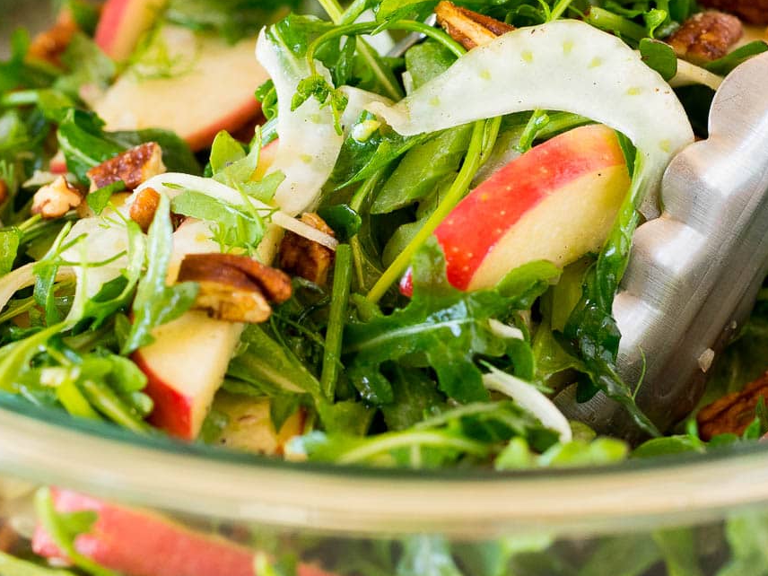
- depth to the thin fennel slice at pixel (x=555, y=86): 39.6 cm
